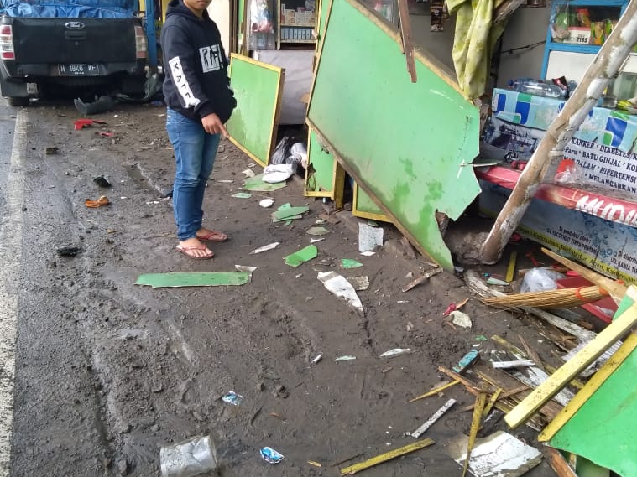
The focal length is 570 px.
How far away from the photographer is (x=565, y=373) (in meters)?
2.29

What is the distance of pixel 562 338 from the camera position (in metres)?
3.43

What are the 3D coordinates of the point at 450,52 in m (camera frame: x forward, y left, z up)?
(5.80, -1.36, 1.92)

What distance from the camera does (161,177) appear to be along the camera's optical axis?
6.31m

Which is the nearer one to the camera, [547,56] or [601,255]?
[601,255]

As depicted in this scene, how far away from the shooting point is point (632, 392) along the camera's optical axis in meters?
2.23

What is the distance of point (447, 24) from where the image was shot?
5.64 meters

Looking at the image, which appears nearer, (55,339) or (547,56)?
(55,339)

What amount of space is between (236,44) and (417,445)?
6.94 metres

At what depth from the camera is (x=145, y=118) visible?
9.13 meters

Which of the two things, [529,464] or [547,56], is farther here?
[547,56]

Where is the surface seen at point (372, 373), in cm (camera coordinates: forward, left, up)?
(311, -29, -74)

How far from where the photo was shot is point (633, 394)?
2.23m

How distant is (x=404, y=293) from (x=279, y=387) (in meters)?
1.31

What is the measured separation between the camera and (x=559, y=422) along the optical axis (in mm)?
2373

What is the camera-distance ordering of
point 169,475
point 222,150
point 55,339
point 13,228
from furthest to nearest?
1. point 222,150
2. point 13,228
3. point 55,339
4. point 169,475

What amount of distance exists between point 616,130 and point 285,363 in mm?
2629

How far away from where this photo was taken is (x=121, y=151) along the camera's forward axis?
7337 millimetres

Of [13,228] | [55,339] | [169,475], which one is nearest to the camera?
[169,475]

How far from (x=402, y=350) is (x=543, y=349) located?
826 millimetres

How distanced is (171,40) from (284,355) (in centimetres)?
225

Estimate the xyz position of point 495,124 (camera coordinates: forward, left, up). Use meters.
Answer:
(4.68, -1.47, 0.95)

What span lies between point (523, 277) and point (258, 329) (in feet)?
6.36
